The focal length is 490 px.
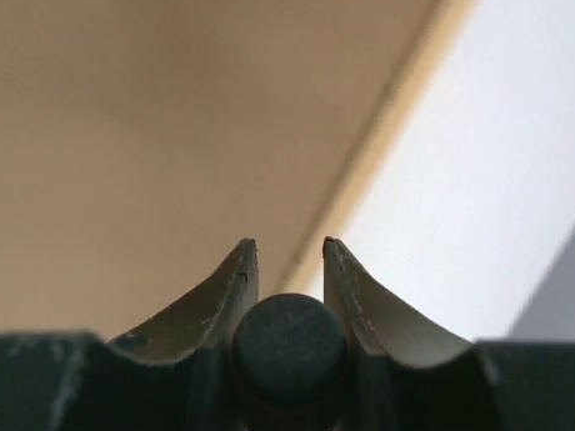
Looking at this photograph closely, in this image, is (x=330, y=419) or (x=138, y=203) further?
(x=138, y=203)

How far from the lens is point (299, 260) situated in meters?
0.322

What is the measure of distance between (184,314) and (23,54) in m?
0.191

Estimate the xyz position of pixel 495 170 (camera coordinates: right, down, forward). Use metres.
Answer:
(0.143, -0.031, 0.330)

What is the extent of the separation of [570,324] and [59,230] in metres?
0.410

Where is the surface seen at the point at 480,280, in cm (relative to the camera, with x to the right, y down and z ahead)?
(15.2, 5.1, 38.3)

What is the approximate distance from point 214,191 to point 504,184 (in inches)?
7.97

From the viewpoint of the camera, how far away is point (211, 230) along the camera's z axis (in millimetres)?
293

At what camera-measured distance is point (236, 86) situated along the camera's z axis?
251mm

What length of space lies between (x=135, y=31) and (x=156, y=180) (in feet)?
0.261

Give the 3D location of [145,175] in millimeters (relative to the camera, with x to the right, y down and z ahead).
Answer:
(-77, -22, 265)

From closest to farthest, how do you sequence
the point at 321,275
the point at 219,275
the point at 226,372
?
the point at 226,372
the point at 219,275
the point at 321,275

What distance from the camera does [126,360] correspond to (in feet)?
0.137

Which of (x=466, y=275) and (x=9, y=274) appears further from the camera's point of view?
(x=466, y=275)

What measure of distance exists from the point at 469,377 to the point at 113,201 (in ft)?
0.845

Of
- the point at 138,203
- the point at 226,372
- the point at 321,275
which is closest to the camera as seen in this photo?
the point at 226,372

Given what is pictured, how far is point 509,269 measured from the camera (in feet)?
1.257

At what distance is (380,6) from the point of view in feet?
0.815

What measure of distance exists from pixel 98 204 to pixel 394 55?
182 millimetres

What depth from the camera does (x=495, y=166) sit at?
32.8 cm

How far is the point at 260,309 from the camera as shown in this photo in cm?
9.2

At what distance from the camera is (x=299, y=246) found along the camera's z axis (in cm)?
31.6

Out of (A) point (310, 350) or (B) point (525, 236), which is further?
(B) point (525, 236)
